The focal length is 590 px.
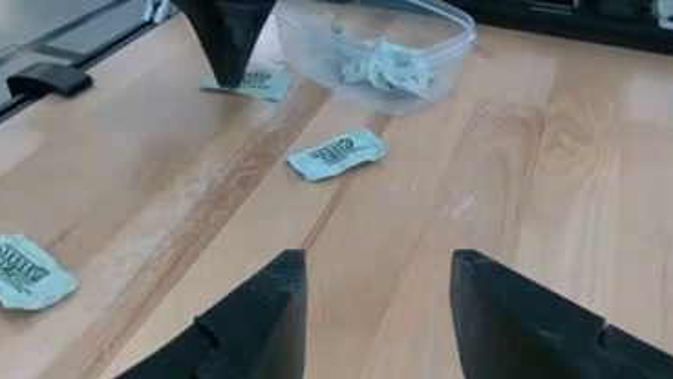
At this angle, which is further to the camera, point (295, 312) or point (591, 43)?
point (591, 43)

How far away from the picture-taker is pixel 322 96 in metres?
0.41

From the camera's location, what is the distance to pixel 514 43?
0.48 metres

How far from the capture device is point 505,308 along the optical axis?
0.268ft

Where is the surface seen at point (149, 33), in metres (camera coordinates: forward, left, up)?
(0.487, 0.157, 0.130)

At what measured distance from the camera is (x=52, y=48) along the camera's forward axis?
2.34 meters

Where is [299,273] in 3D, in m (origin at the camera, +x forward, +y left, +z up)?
(0.094, 0.006, -0.013)

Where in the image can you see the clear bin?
(375,43)

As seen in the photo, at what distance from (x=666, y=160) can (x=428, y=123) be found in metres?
0.14

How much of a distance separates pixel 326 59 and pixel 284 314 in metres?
0.34

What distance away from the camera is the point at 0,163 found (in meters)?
0.34

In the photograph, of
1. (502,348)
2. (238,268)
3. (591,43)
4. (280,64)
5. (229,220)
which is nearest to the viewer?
(502,348)

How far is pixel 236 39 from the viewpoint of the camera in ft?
1.23

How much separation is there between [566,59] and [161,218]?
33.2cm

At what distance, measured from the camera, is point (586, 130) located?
38.0 centimetres

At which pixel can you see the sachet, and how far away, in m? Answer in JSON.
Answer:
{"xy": [264, 81], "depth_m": 0.424}

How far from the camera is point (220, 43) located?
1.246ft

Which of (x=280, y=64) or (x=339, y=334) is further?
(x=280, y=64)

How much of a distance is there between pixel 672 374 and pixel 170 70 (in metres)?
0.42
